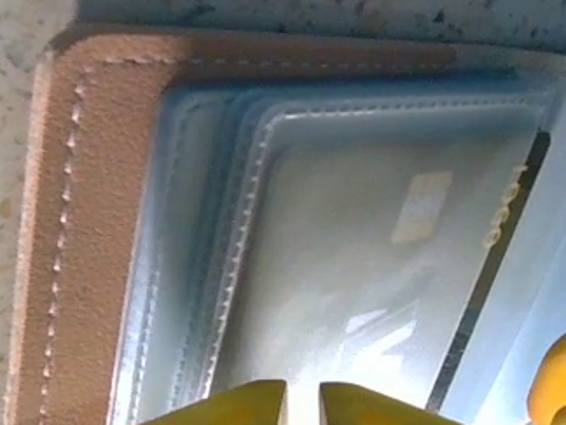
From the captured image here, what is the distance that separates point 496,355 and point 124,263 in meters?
0.09

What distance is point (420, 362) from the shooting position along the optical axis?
0.12 meters

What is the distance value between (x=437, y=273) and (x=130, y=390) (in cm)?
5.1

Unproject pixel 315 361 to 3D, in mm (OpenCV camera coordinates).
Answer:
(5, 22, 101)

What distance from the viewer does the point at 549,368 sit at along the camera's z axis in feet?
0.37

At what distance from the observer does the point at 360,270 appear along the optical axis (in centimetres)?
9.8

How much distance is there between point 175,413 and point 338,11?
5.2 cm

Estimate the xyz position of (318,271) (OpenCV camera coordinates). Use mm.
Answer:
(5, 8, 92)

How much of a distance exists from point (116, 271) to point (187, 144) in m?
0.02

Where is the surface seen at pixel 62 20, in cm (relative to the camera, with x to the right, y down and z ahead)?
(-2.2, -1.9, 6.5)

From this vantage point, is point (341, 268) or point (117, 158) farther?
point (341, 268)

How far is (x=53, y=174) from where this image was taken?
0.230ft

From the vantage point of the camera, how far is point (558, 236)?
13.2 centimetres

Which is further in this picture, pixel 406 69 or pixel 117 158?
pixel 406 69

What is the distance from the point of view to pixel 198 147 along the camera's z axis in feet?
0.24

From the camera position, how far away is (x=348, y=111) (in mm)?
83

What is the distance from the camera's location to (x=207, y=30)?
0.07 meters

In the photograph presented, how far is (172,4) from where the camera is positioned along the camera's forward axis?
71mm

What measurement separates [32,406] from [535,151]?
8.5cm

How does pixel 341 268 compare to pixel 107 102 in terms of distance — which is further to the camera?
pixel 341 268
